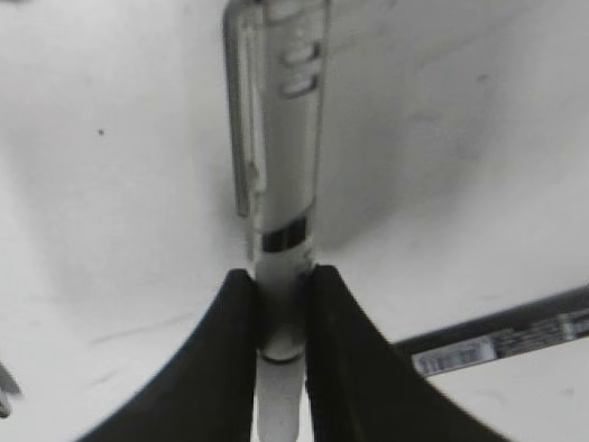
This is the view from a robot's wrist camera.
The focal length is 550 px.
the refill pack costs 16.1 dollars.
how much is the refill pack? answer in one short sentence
the refill pack costs 16.1 dollars.

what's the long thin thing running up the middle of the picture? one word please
pen

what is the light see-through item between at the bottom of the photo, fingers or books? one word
fingers

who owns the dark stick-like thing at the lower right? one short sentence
i can't tell who owns it from the photo.

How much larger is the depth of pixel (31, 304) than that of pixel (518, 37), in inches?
1.5 in.

